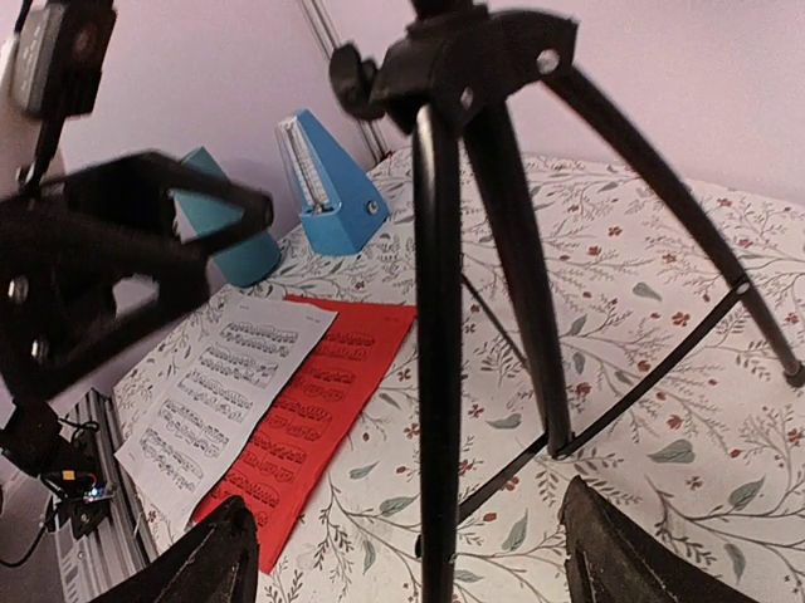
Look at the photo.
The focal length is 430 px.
**Is the blue metronome at pixel (345, 210) small enough across to fit a 60 millimeters opening? (yes/no)**
No.

**How far into the scene is the sheet at pixel (196, 427), counting from the camera, in mm? Just the number.**
436

**depth from camera for the blue metronome at pixel (345, 210)
In mm, please. Just the number.**
560

**Between the blue metronome at pixel (345, 210) and the sheet at pixel (196, 427), how far is it, in mm? Just the number.**
333

